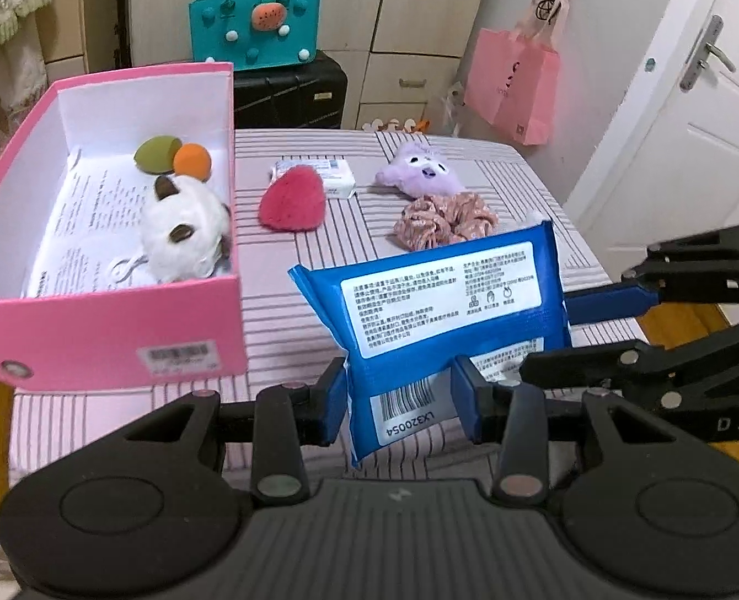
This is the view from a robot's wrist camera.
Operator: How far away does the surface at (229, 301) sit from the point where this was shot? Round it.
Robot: About 20 centimeters
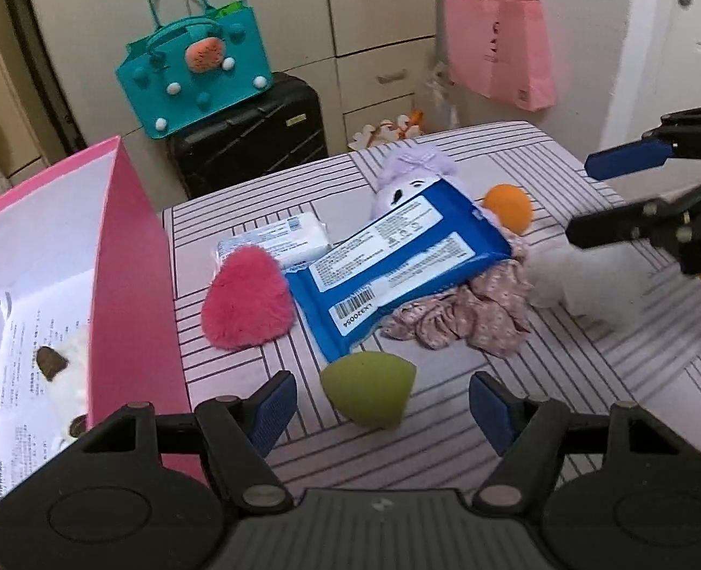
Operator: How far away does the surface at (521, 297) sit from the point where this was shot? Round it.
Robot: About 21 centimeters
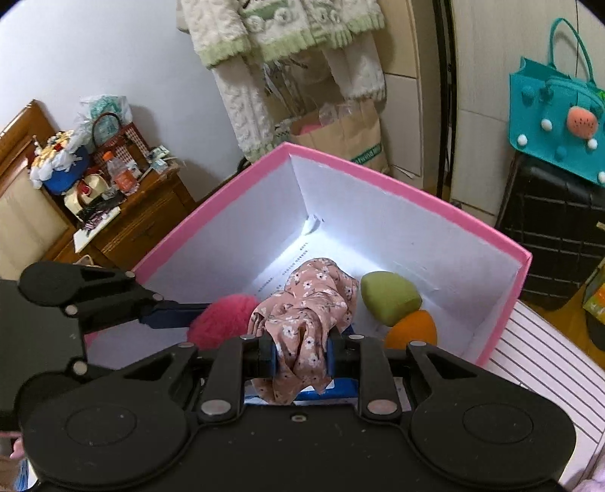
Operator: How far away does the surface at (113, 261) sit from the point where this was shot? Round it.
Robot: About 84 centimeters
